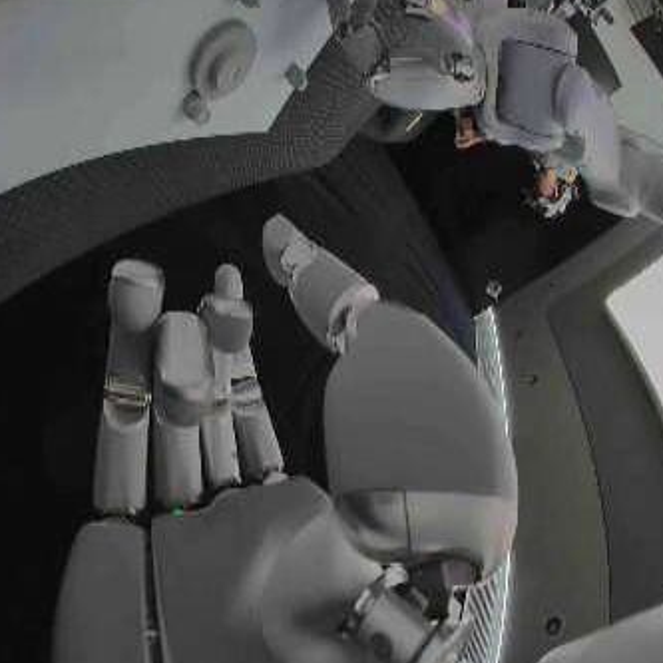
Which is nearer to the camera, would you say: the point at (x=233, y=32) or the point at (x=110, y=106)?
the point at (x=110, y=106)
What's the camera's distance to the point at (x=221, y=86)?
17.0 cm
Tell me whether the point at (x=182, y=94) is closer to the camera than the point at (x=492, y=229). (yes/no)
yes
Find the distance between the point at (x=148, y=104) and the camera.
14.6 cm
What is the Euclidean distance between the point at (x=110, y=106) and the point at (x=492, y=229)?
349.8 cm
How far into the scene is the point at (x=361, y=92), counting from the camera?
47.4 cm
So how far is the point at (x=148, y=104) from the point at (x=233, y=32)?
8.0 cm
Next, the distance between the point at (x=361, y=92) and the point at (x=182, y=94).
43.1 cm
